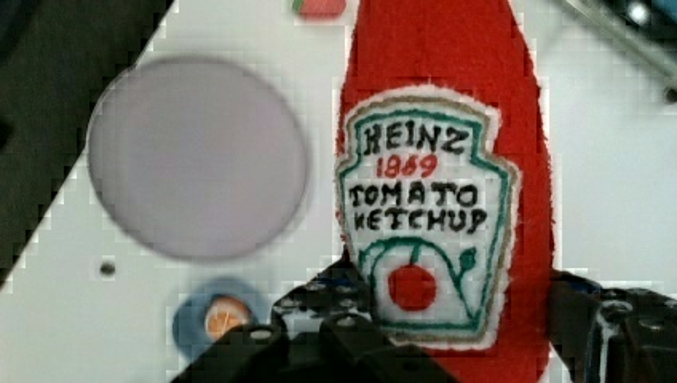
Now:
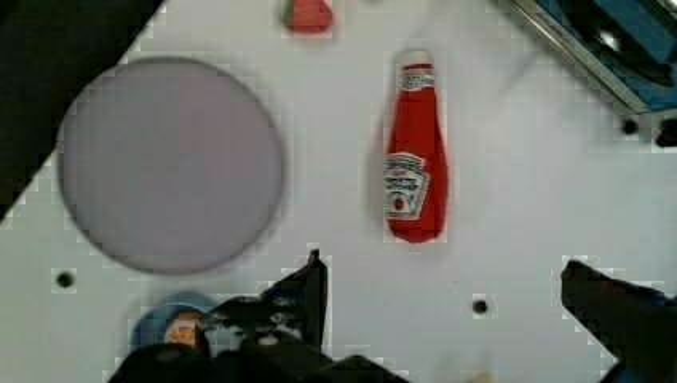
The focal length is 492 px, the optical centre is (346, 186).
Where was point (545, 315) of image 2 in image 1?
hidden
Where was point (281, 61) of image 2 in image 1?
[294, 49]
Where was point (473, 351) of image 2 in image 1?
hidden
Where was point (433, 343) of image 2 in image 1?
hidden
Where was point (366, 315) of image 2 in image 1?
hidden
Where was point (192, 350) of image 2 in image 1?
on the gripper
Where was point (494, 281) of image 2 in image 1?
hidden
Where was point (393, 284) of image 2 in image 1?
hidden
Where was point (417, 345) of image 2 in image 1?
hidden
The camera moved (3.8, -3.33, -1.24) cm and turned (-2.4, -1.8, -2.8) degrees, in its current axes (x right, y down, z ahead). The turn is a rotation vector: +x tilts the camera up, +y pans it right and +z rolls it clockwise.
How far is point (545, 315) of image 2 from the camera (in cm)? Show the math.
Match in image 1: hidden, so can't triangulate
Depth by eye ≈ 52.5 cm
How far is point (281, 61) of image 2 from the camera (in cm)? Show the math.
Match in image 1: (294, 49)
Lens distortion: small
With the camera's turn undone = (294, 49) rotated by (2.4, 1.8, 2.8) degrees = (316, 25)
Parallax in y = 25 − 61 = -36 px
Pixels from centre = 25 − 186 = -161 px
Depth = (focal length × move down − pixels from centre × move ahead) / parallax = (492 × (-3.33) − (-161) × (-1.24)) / (-36) = (-1638.36 − 199.64) / (-36) = -1838 / (-36) = 51.1 cm
